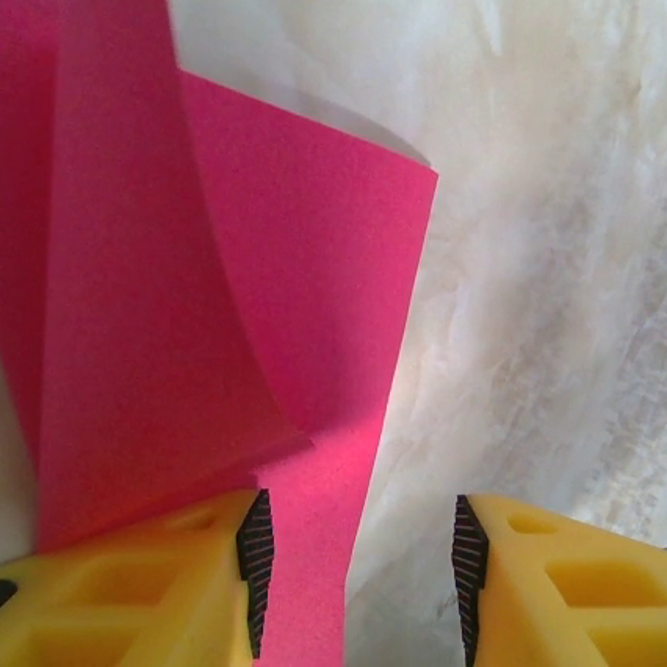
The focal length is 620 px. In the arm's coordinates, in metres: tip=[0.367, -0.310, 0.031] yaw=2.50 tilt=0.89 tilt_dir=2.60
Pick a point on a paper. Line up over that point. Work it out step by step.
Paper: pixel (179, 306)
Going straight down, the gripper lands at: (297, 483)
Gap right in the image ≈ -0.019 m
Gap up in the image ≈ 0.037 m
Image right, in the arm's axes = (cos(yaw), sin(yaw)) = (cos(2.50), sin(2.50)) = (-0.801, 0.598)
Image up, in the arm's axes = (-sin(yaw), cos(yaw)) = (-0.598, -0.801)
Move = gap right × image right + gap up × image up = -0.019 × (-0.801, 0.598) + 0.037 × (-0.598, -0.801) = (-0.007, -0.041) m
New position = tip + move = (0.367, -0.310) + (-0.007, -0.041) = (0.360, -0.351) m
Distance to move = √((-0.007)² + (-0.041)²) = 0.042 m
Lined up before the move (within 0.02 m)? 0.042 ≥ 0.02, so no
